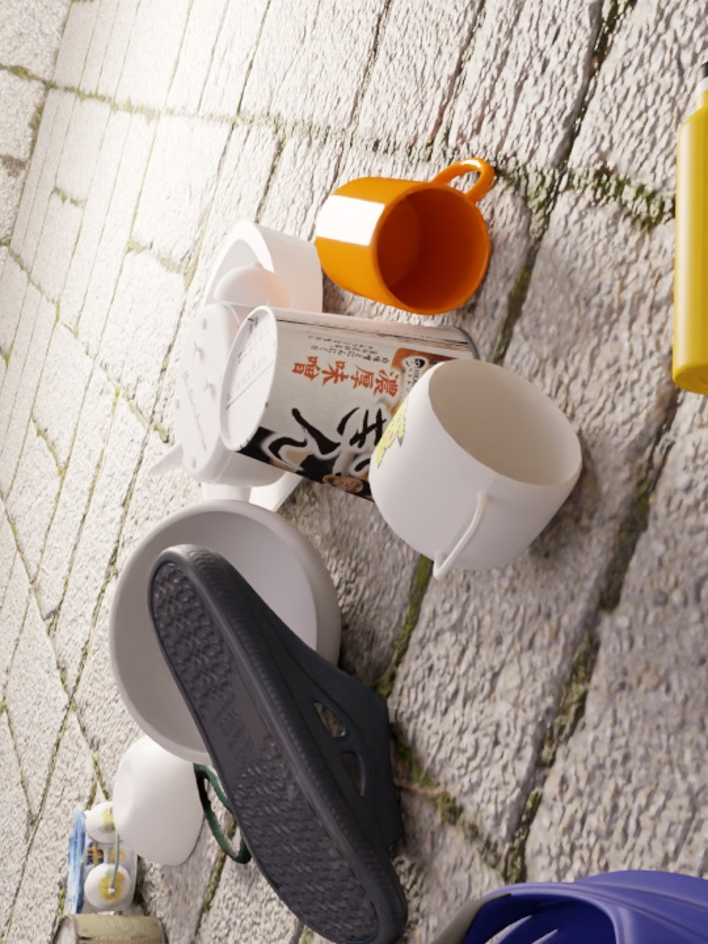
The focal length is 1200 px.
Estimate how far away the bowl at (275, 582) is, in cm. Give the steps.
Edges: (122, 698), (312, 545)
Real size ≈ 16.7 cm
Apparent size = √((312 - 122)² + (698 - 545)²) = 244 px
Distance = focal length · real size / apparent size = 1200 · 16.7 / 244 = 82.1 cm
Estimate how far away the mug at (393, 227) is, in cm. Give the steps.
Edges: (313, 240), (490, 240)
Real size ≈ 11.0 cm
Apparent size = 490 - 313 = 177 px
Distance = focal length · real size / apparent size = 1200 · 11.0 / 177 = 74.6 cm
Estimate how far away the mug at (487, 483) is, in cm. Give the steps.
Edges: (536, 386), (405, 543)
Real size ≈ 10.1 cm
Apparent size = √((536 - 405)² + (543 - 386)²) = 204 px
Distance = focal length · real size / apparent size = 1200 · 10.1 / 204 = 59.4 cm
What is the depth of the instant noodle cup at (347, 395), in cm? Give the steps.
Edges: (228, 357), (476, 357)
Real size ≈ 14.9 cm
Apparent size = 476 - 228 = 248 px
Distance = focal length · real size / apparent size = 1200 · 14.9 / 248 = 72.1 cm
